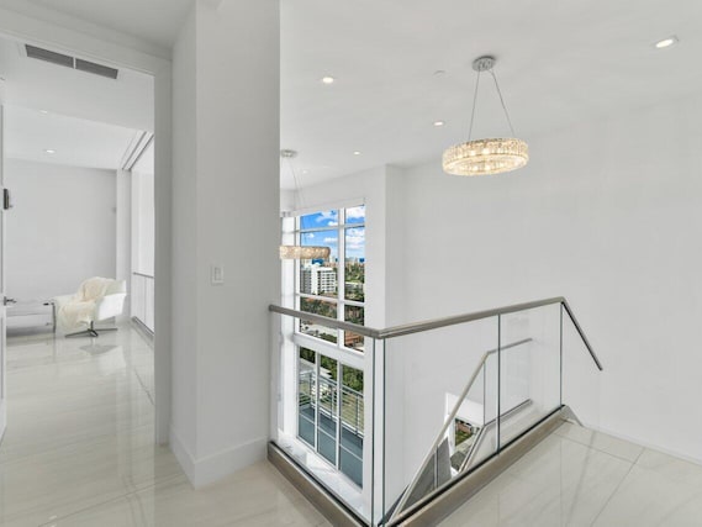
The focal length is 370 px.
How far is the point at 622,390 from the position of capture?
163 inches

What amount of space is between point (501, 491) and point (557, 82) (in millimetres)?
3458

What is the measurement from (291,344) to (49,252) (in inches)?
257

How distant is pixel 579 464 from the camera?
99.9 inches

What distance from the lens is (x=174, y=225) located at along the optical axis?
8.38 feet

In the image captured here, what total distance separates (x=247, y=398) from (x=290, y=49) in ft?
8.60

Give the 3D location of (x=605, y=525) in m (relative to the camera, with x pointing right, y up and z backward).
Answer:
(1.36, -1.40, -1.99)

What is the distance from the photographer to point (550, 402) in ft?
10.8

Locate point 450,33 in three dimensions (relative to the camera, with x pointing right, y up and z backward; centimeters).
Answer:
(74, 169, -274)

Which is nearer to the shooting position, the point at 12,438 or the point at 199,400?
the point at 199,400

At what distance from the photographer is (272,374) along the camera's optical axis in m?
2.40

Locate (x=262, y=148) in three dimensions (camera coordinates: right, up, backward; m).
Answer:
(-0.56, 0.72, -2.35)

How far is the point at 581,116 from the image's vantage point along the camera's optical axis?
4.29 metres

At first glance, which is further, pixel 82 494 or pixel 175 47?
pixel 175 47

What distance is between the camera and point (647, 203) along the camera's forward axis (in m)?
4.00

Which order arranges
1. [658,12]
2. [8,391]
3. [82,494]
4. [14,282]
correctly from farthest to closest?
[14,282]
[8,391]
[658,12]
[82,494]

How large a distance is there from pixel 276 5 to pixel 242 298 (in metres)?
1.89

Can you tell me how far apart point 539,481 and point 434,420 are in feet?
2.39

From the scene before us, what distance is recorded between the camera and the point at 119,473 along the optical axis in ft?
7.49

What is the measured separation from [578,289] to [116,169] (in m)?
8.16

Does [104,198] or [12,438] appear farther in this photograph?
[104,198]

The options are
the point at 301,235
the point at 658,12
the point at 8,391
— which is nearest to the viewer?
the point at 658,12

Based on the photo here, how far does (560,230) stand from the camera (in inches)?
185
